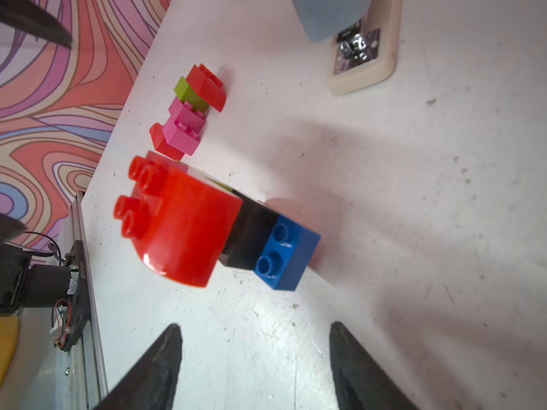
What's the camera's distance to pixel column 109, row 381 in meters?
0.245

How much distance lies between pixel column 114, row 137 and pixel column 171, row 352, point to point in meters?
0.569

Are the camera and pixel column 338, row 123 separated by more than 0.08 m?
Yes

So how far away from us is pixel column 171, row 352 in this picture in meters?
0.082

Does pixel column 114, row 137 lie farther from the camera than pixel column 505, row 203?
Yes

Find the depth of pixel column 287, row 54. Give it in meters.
0.214

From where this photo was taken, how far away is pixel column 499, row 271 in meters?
0.098

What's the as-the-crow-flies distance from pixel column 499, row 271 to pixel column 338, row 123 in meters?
0.109

